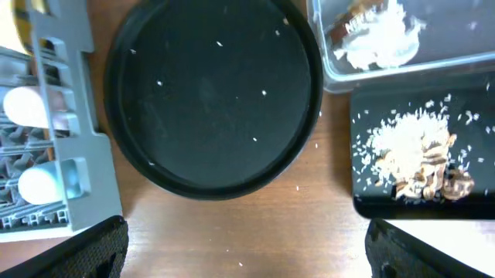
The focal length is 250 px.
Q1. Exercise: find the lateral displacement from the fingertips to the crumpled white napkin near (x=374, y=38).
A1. right by 0.170 meters

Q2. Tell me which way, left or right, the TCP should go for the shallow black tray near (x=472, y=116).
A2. right

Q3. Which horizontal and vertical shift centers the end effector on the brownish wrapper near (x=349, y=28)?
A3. right by 0.138 meters; up by 0.067 meters

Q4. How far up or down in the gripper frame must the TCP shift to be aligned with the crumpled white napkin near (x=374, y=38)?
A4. up by 0.054 meters

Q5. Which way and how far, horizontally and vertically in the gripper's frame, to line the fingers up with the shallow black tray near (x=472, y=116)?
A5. right by 0.314 meters; down by 0.044 meters

